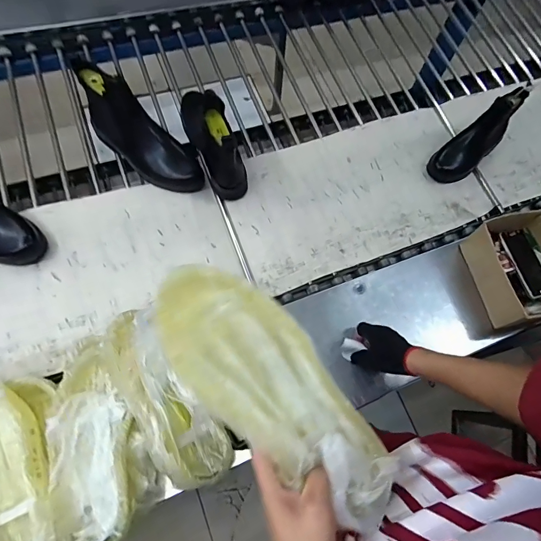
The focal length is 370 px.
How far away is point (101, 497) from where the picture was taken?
0.532m

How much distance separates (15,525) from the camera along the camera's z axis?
53.0 centimetres

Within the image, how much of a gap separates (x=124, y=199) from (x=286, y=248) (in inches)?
14.06

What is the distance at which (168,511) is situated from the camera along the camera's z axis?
1.225 metres

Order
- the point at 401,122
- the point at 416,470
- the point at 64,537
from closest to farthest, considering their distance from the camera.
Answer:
the point at 416,470, the point at 64,537, the point at 401,122

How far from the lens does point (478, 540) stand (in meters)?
0.250

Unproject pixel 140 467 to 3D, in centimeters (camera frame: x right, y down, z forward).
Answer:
(-19.1, 29.3, 56.9)

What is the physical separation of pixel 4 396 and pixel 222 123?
22.84 inches

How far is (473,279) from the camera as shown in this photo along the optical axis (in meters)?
0.761

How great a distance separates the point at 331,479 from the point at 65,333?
56.7 centimetres

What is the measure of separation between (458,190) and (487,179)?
101 mm

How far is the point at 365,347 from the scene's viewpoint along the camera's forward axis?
0.669m

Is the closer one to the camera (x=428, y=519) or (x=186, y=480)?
(x=428, y=519)

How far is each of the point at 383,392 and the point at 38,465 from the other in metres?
0.542

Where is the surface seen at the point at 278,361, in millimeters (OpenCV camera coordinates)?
(10, 98, 401)

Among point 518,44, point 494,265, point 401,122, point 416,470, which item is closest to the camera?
point 416,470

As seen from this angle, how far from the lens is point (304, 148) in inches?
35.04

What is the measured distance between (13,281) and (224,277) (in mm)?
555

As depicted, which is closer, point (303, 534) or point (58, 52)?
point (303, 534)

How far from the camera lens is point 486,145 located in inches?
34.83

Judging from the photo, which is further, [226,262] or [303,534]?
[226,262]

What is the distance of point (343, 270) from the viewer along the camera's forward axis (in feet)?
2.613

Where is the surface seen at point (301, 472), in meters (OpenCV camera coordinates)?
(0.031, 0.195, 0.354)
